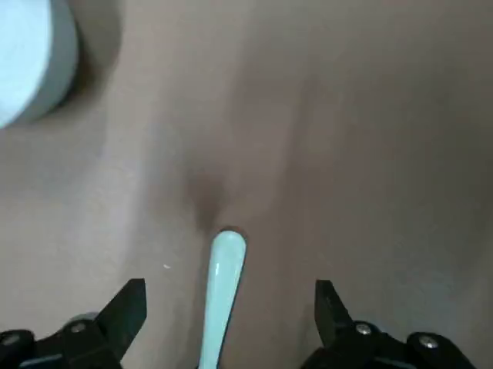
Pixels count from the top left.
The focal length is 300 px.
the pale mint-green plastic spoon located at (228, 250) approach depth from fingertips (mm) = 47
